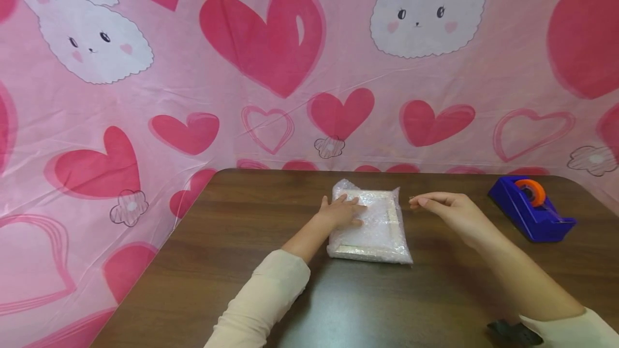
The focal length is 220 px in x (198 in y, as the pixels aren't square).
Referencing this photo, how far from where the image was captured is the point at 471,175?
64.4 cm

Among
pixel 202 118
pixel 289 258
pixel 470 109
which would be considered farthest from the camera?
pixel 202 118

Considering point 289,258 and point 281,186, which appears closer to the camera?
point 289,258

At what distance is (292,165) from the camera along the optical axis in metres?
0.691

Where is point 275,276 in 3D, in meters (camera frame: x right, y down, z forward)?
(-0.048, 0.156, 0.304)

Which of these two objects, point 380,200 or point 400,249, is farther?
point 380,200

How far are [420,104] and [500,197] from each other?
0.307 metres

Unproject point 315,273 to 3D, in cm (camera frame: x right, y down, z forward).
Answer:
(1.0, 21.7, 43.3)

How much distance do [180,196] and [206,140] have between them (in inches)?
7.68

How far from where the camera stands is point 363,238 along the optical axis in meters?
0.466

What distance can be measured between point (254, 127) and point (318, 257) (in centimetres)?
41.0

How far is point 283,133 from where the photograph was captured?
0.610 meters

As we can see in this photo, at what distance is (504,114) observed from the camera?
19.48 inches

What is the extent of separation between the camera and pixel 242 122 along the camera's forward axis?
2.021 feet

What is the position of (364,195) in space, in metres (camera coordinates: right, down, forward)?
(0.136, 0.064, 0.560)

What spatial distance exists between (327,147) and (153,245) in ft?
1.662

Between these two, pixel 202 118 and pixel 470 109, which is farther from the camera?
pixel 202 118

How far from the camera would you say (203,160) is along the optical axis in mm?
649

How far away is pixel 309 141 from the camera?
2.013 ft

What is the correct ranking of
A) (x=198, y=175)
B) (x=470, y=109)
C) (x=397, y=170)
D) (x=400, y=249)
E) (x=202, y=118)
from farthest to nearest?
(x=198, y=175) > (x=397, y=170) > (x=202, y=118) > (x=470, y=109) > (x=400, y=249)

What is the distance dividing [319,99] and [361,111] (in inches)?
4.12

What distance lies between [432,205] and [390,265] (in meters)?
0.170

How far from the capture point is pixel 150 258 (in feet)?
1.651
